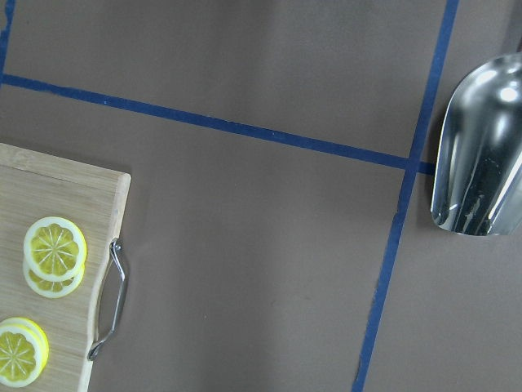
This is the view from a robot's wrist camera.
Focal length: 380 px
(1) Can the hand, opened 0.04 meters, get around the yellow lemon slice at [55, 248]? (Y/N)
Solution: N
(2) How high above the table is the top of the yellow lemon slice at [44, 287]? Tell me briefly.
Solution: Its top is 0.023 meters up.
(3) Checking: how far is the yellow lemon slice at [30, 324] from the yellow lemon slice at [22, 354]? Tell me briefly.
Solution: They're about 0.027 meters apart.
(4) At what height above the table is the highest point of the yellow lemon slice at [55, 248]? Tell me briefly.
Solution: It reaches 0.025 meters.
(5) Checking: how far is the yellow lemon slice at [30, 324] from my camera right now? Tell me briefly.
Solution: Around 0.348 meters.
